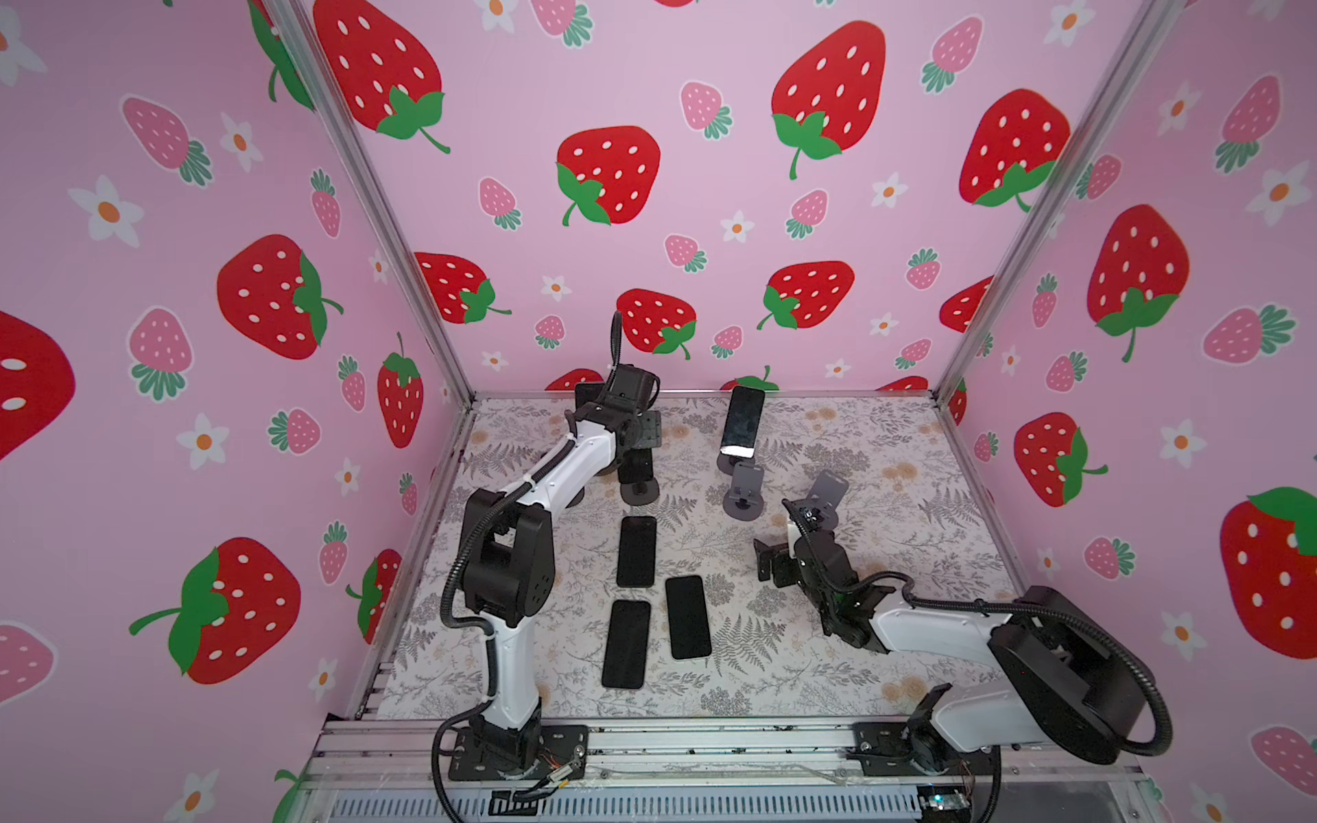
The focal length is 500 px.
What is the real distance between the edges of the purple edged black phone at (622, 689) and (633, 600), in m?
0.143
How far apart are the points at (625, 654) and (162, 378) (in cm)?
70.5
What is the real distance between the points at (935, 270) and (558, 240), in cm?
76.0
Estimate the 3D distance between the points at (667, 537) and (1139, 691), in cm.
70.9
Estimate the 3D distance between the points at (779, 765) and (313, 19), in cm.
127.0
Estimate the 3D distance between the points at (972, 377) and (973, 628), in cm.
85.4
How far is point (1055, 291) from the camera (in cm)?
91.1
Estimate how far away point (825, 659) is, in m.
0.844
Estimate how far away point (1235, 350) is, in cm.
60.5
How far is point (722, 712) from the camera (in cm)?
79.4
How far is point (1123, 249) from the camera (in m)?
0.766
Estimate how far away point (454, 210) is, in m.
0.930
